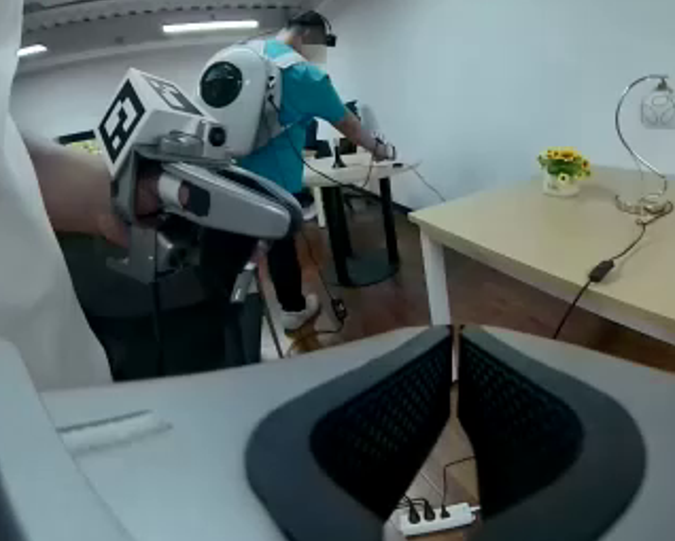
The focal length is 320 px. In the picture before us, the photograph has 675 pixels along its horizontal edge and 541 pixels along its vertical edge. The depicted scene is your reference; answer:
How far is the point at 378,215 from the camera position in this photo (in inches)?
125.15

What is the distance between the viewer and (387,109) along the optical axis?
9.384ft

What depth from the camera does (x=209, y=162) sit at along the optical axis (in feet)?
0.856

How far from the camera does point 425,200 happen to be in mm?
2723

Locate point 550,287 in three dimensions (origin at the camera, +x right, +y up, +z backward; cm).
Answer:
(41.0, -5.7, -55.3)

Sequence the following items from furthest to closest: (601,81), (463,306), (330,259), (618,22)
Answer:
(330,259)
(463,306)
(601,81)
(618,22)

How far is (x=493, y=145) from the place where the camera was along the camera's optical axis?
172.5 cm

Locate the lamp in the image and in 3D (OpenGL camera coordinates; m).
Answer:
(648, 109), at (0.780, 0.377, -0.482)

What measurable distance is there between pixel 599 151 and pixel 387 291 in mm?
1426

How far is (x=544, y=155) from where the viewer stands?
850 mm

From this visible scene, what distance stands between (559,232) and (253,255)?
0.714 m

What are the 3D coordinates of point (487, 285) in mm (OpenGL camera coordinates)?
(858, -123, -1785)

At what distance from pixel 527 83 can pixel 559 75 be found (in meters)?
0.220

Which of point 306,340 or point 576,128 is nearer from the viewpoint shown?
point 576,128

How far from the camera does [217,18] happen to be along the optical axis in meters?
4.212

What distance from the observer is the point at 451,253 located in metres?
2.223

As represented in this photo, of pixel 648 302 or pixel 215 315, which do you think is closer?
pixel 648 302

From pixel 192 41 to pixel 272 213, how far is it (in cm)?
554.8
